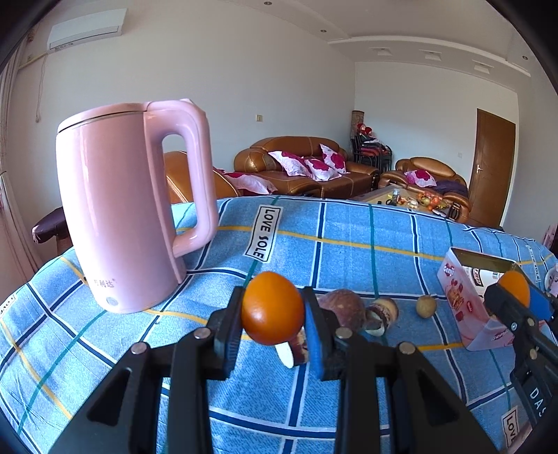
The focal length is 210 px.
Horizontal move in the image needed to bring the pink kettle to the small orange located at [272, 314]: right.
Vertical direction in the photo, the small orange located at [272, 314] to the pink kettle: up.
